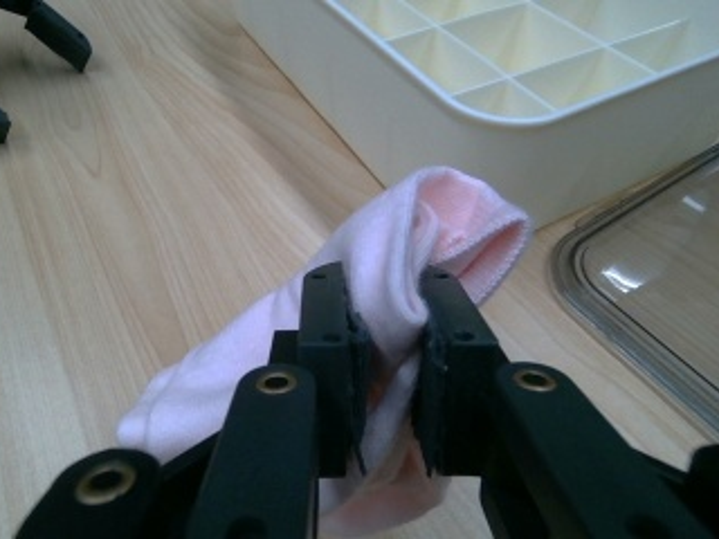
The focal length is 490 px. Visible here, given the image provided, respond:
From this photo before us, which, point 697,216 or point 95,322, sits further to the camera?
point 697,216

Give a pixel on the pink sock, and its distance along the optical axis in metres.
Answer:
[398, 241], 0.093 metres

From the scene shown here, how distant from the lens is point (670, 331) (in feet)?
0.669

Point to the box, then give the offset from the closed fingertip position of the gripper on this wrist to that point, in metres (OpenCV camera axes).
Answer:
[533, 144], offset (0.057, -0.049, 0.058)

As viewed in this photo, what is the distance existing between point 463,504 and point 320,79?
8.38 inches

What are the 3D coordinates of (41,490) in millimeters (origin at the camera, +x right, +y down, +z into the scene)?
(-106, 74, 157)

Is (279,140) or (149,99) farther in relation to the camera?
(149,99)

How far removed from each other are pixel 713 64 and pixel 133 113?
0.289 m

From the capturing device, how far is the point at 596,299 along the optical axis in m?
0.210

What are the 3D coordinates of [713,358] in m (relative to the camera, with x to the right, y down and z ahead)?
(0.138, 0.035, 0.197)

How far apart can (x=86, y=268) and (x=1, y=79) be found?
0.631 feet

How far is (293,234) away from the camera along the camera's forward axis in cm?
23.2

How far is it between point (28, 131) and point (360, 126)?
198mm

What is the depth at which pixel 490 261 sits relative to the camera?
0.107 m

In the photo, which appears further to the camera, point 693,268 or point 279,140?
point 279,140

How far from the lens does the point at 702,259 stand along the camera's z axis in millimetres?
228

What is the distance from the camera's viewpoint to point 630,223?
23.8cm

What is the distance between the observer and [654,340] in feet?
0.658

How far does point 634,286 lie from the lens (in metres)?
0.216
